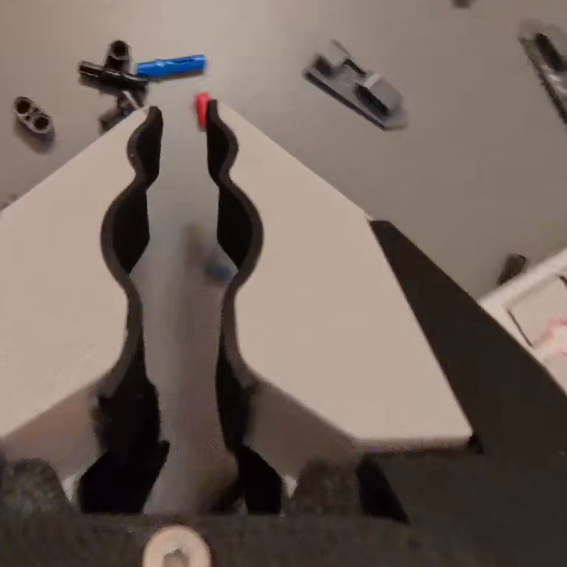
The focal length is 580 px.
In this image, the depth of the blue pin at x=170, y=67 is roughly 180 mm.
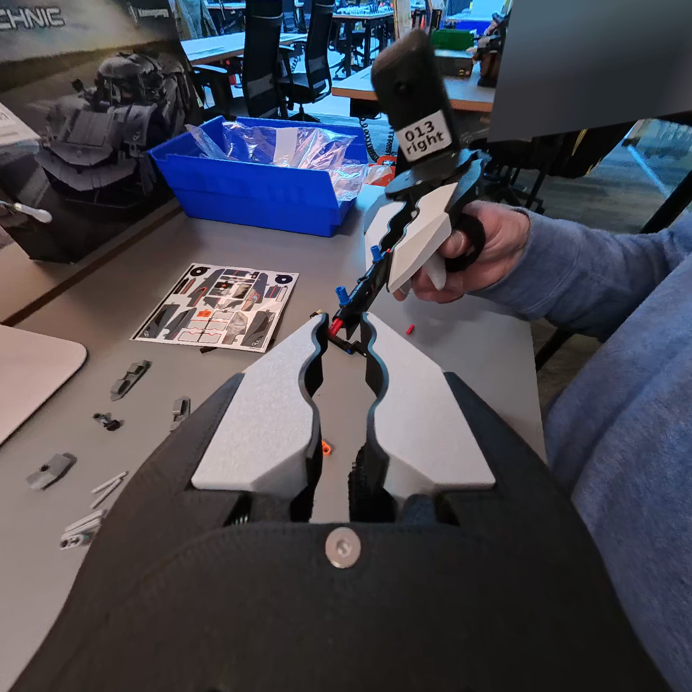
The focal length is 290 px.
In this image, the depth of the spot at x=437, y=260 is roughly 210 mm.
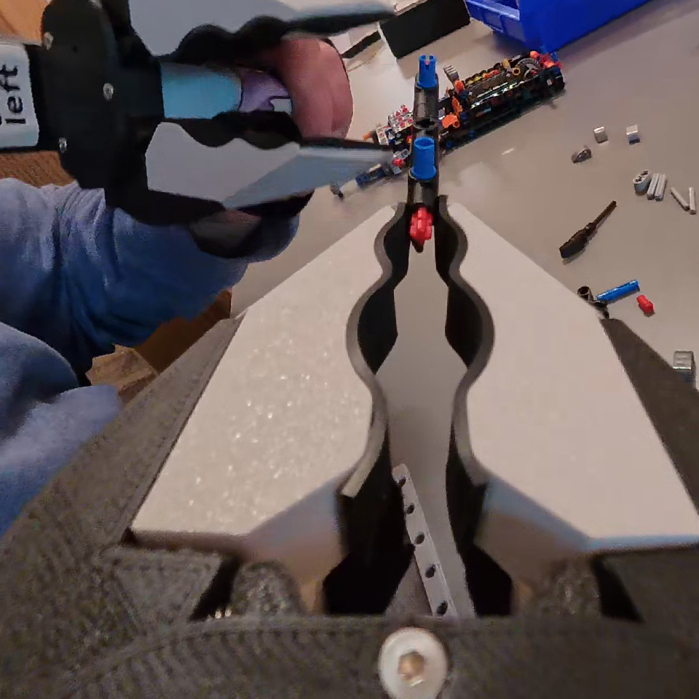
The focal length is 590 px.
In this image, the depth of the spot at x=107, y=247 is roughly 383 mm.
